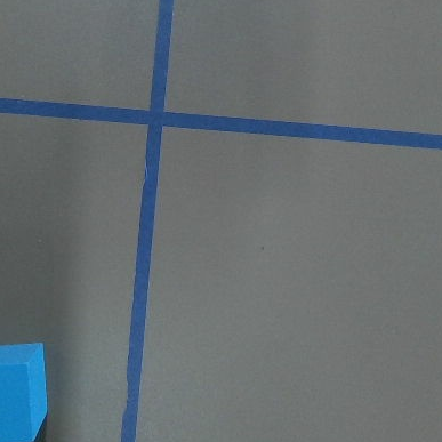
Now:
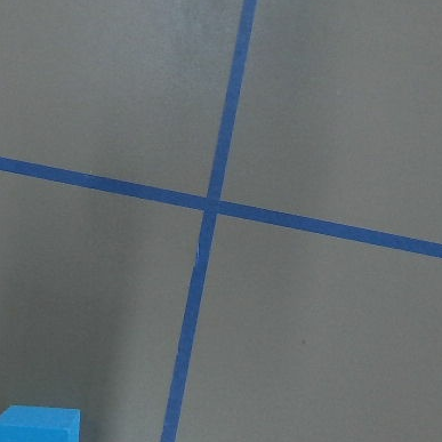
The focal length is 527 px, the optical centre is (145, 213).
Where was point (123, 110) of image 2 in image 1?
[50, 24]
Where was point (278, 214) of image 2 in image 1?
[226, 120]
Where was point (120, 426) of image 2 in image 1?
[86, 353]
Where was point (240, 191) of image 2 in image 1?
[184, 100]
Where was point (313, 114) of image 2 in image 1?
[255, 8]
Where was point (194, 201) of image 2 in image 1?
[137, 116]
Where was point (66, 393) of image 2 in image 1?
[27, 328]
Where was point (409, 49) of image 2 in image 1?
out of view
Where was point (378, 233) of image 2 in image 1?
[332, 128]
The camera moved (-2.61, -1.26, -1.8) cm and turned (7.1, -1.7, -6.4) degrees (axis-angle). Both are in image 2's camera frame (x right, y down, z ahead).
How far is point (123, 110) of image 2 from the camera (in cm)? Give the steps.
Match in image 1: (50, 24)
Lens distortion: small
With the camera's turn undone = (50, 24) rotated by (-7.1, 1.7, 6.4) degrees = (86, 87)
Parallax in x = 86 - 123 = -37 px
Pixels from centre = 86 - 145 = -59 px
Depth = (focal length * move right - pixels from centre * move ahead) / parallax = (527 * (-2.61) - (-59) * (-1.8)) / (-37) = (-1375.47 - 106.2) / (-37) = -1481.67 / (-37) = 40.0 cm
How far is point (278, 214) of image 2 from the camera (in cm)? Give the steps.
Match in image 1: (226, 120)
Lens distortion: small
With the camera's turn undone = (226, 120) rotated by (-7.1, 1.7, 6.4) degrees = (247, 196)
Parallax in x = 247 - 278 = -31 px
Pixels from centre = 247 - 145 = 102 px
Depth = (focal length * move right - pixels from centre * move ahead) / parallax = (527 * (-2.61) - 102 * (-1.8)) / (-31) = (-1375.47 - (-183.6)) / (-31) = -1191.87 / (-31) = 38.4 cm
